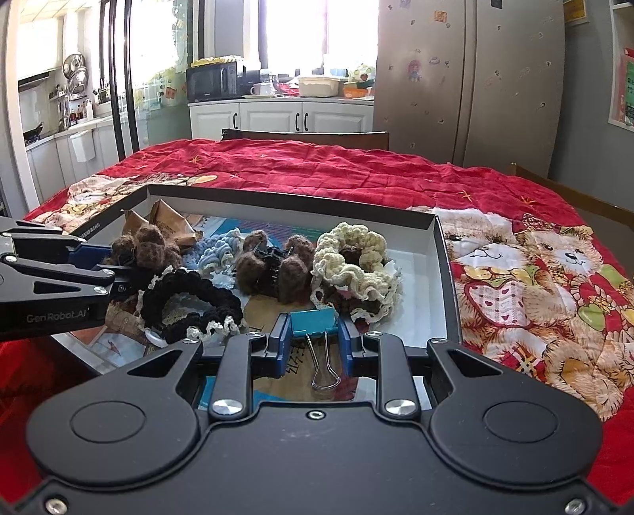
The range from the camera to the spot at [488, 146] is 1118 millimeters.
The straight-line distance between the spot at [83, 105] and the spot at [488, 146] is 4110 millimeters.
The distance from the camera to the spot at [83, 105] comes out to 2468 millimeters.
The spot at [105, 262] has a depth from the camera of 162 millimeters.
